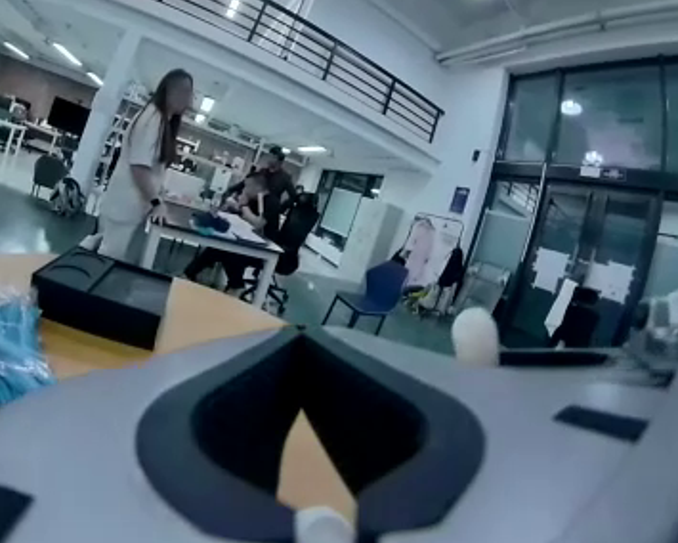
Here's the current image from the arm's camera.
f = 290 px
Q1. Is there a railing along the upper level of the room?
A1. Yes, a dark railing runs along the upper level.

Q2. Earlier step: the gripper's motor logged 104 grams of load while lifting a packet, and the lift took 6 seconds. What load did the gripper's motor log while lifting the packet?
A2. It logged a load of 104 grams.

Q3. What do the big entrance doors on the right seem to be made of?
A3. They seem to be made of glass set in dark frames.

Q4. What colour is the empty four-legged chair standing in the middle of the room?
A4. The chair is dark blue.

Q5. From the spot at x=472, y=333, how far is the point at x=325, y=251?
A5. 5.75 m

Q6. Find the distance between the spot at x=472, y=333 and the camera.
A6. 0.17 m

